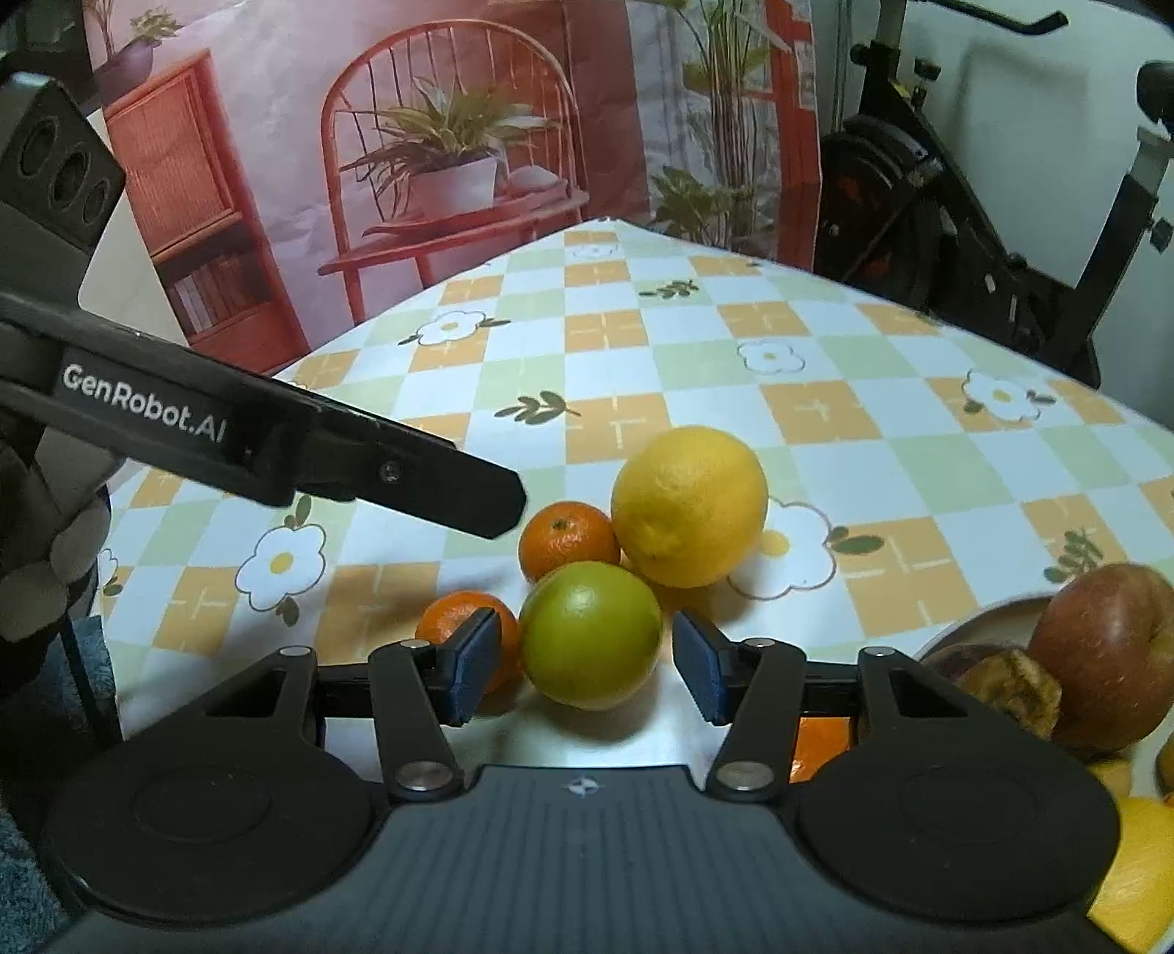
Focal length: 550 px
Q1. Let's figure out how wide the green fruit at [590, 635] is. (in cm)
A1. approximately 3.8cm

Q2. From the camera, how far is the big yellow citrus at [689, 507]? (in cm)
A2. approximately 16.9cm

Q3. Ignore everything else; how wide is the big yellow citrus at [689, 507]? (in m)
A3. approximately 0.057m

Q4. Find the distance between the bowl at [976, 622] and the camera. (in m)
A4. approximately 0.141m

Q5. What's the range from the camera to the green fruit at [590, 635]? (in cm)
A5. approximately 12.9cm

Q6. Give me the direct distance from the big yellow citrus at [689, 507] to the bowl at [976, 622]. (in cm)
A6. approximately 10.7cm

